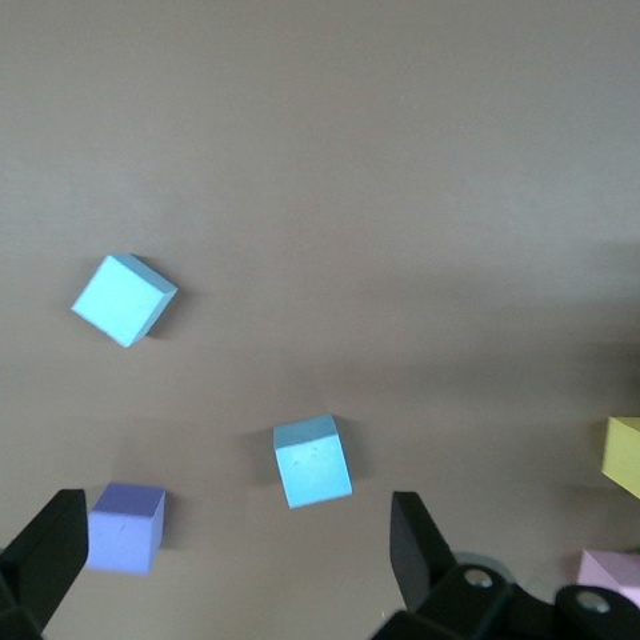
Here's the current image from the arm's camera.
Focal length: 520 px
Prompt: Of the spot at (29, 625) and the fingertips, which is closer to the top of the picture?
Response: the fingertips

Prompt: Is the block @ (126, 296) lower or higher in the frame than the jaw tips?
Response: higher

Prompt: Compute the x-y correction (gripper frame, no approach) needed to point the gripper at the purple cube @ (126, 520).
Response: 127 millimetres left and 150 millimetres down

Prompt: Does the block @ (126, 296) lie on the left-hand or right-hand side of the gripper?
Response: left

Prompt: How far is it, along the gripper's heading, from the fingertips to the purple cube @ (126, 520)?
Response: 311 millimetres

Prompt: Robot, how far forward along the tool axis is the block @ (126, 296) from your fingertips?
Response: 293 millimetres

